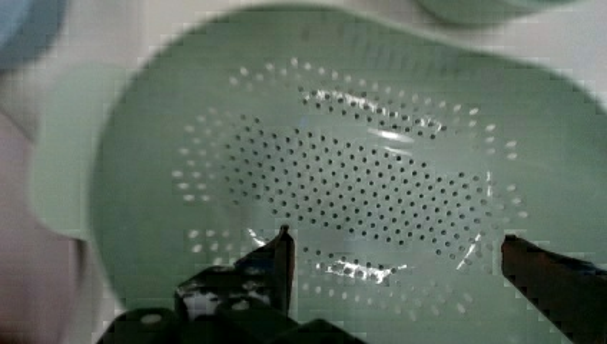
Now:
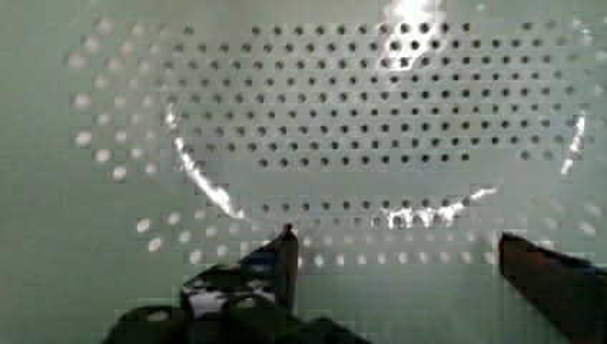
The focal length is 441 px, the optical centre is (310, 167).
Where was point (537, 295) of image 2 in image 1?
on the gripper
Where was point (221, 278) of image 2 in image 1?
on the gripper
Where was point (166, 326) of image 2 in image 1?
on the gripper
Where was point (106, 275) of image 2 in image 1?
out of view
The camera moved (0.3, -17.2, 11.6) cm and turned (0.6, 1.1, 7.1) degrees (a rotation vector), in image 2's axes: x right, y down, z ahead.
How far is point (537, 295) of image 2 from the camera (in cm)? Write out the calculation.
In image 1: it moves with the camera, so can't triangulate
Depth ≈ 14.5 cm
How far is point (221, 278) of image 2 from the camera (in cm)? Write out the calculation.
In image 1: it moves with the camera, so can't triangulate
Depth ≈ 11.9 cm
